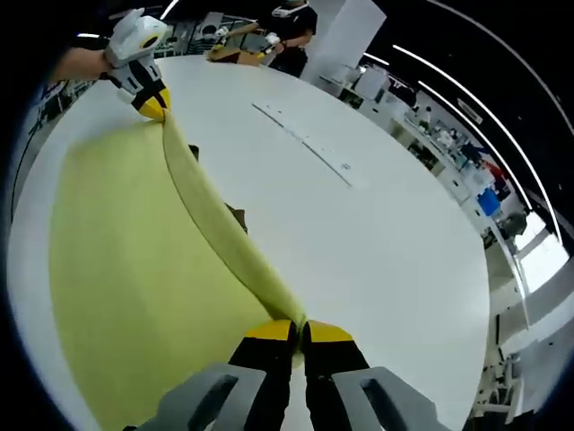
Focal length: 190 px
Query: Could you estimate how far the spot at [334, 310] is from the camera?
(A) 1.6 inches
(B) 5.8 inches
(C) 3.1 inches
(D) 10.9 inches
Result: (B)
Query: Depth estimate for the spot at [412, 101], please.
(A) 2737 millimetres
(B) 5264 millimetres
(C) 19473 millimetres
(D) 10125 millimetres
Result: (A)
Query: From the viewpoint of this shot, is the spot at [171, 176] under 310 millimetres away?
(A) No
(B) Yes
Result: (B)
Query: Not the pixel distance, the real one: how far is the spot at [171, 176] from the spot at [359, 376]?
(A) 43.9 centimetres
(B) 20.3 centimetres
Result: (B)
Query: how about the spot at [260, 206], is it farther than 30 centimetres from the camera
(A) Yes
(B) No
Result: (B)
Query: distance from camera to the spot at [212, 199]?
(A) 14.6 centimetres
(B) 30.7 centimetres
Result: (A)
